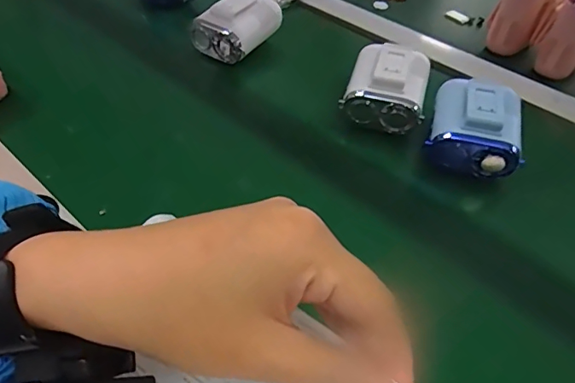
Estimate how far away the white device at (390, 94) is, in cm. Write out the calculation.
Endpoints: (399, 46), (375, 130)
True size ≈ 8.0 cm
Size in the image = sqrt((399 - 375)^2 + (130 - 46)^2) = 87 px
Focal length ≈ 490 px
Depth = focal length * true size / size in the image = 490 * 8.0 / 87 = 45.1 cm
